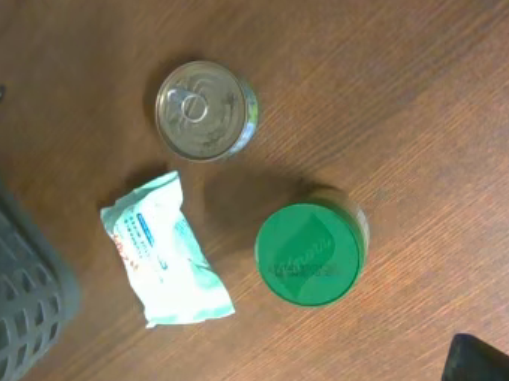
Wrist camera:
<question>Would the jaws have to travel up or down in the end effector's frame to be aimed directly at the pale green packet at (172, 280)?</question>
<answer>Go down.</answer>
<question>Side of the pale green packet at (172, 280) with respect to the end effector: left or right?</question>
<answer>Left for the pale green packet at (172, 280).</answer>
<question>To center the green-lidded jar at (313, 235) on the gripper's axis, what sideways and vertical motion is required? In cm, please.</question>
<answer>It's 6.8 cm to the right and 8.2 cm down.</answer>
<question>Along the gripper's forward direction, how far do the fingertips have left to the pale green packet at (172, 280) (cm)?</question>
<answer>Something like 24.5 cm.</answer>
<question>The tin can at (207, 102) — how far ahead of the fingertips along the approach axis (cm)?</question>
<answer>About 28.7 cm along the axis.</answer>
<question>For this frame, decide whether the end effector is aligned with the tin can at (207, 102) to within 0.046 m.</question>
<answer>yes</answer>
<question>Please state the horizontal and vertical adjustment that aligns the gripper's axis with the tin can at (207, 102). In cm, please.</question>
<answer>To center the tin can at (207, 102) on the tool axis, the gripper moves 0.3 cm to the right and 2.7 cm down.</answer>
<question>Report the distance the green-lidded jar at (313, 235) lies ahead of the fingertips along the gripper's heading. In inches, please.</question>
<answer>Approximately 7.3 in.</answer>
